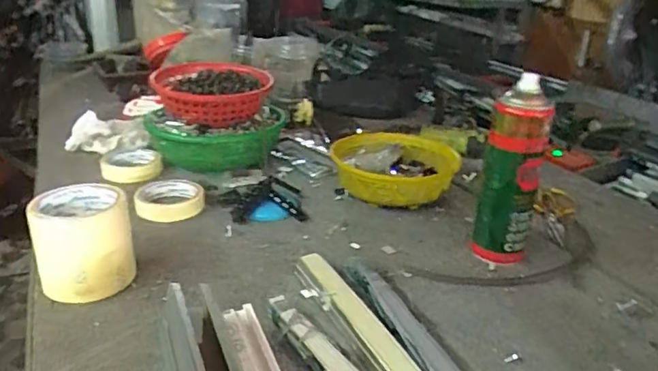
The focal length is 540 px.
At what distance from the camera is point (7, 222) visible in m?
2.467

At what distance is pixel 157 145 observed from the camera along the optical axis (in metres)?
0.881

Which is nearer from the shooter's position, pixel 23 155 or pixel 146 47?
pixel 146 47

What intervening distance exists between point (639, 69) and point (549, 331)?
1862 mm

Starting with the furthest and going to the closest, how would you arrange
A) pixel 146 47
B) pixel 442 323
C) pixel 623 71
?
pixel 623 71 > pixel 146 47 > pixel 442 323

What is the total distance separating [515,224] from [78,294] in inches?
19.16

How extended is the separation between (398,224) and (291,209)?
0.493ft

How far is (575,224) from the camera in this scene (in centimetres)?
77.5

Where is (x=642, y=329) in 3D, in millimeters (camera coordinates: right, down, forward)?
(321, 147, 557)

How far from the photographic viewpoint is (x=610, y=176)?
1.819 m

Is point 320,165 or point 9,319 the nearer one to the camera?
point 320,165

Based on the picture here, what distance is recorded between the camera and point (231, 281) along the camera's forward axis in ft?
2.018

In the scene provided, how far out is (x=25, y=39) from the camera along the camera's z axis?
1.860 metres

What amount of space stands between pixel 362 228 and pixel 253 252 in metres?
0.161

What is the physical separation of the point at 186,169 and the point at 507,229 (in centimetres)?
49.9

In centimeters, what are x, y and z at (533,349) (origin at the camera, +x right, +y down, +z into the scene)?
(19.6, 15.7, 52.0)

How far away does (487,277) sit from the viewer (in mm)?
637

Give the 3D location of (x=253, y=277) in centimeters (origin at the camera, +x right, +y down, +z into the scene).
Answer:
(-8.7, 10.6, 62.6)

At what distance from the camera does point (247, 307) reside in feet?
1.666

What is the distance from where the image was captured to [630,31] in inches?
76.79

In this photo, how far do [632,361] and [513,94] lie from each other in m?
0.291

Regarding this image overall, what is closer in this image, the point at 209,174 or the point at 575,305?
the point at 575,305

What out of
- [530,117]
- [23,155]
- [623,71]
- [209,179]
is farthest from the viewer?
[23,155]
